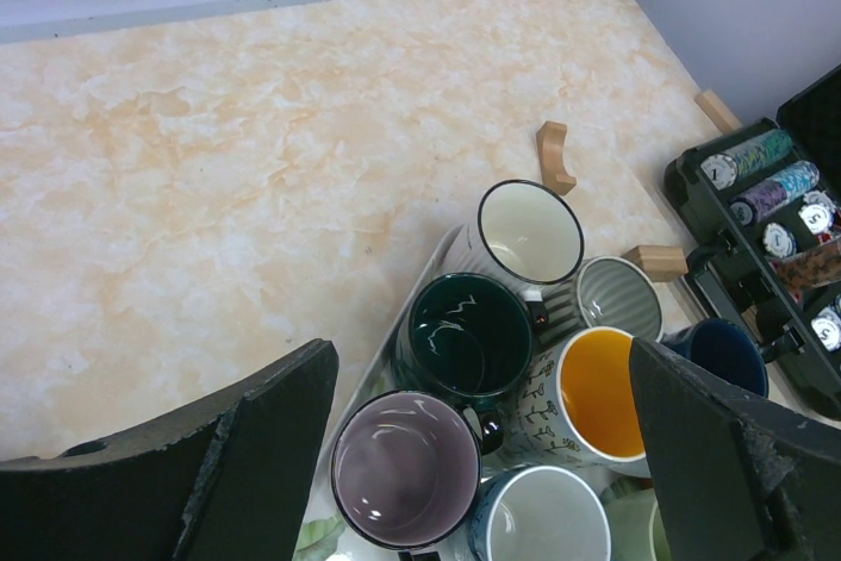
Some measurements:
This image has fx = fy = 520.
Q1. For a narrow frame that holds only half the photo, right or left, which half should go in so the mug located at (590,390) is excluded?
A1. Left

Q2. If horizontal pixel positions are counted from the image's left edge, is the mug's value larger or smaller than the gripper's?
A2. Larger

